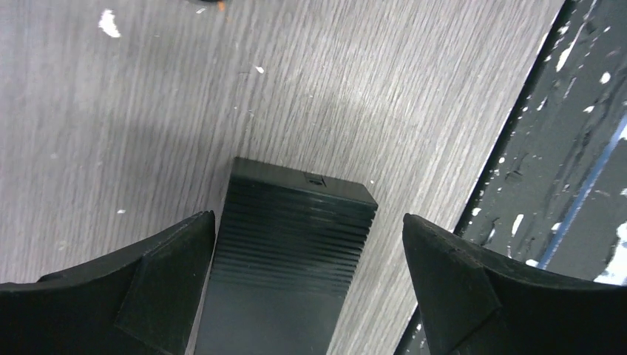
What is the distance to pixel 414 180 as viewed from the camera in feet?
0.55

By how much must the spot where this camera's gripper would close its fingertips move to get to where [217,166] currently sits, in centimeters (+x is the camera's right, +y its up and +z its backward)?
(-4.3, 2.4, -0.3)

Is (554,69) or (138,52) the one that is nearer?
(138,52)

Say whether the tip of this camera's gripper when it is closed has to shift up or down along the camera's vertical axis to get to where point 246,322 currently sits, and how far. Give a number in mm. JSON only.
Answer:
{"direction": "down", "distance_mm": 49}

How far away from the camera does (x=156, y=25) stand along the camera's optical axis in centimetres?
13.2

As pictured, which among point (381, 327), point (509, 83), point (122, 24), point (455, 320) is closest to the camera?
point (455, 320)

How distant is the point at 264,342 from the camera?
0.502 ft

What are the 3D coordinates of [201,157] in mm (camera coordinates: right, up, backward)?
(-53, 10, -150)

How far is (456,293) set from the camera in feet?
0.31

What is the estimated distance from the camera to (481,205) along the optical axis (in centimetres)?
17.9

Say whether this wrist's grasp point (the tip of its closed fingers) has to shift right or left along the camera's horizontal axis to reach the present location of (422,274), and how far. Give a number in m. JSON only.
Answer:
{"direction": "right", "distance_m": 0.044}

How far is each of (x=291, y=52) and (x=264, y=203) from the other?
6.8 centimetres

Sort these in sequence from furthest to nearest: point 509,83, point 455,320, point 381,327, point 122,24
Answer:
point 381,327, point 509,83, point 122,24, point 455,320

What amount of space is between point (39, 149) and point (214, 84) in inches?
3.23

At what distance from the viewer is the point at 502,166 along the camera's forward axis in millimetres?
173

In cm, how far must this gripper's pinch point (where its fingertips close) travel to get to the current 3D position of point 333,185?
1.9

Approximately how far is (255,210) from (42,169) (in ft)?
0.33

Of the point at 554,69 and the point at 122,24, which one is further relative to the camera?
the point at 554,69

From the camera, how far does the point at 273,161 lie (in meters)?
0.16

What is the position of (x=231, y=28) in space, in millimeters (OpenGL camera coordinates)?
(-35, 65, -136)

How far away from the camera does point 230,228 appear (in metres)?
0.13

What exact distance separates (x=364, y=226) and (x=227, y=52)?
9.7 centimetres

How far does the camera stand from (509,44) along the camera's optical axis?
15.5 cm

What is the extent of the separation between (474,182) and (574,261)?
0.09m

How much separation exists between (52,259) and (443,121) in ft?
0.67

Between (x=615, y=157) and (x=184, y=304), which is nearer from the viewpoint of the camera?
(x=184, y=304)

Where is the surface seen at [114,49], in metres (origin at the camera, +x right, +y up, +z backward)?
(-0.083, 0.055, -0.132)
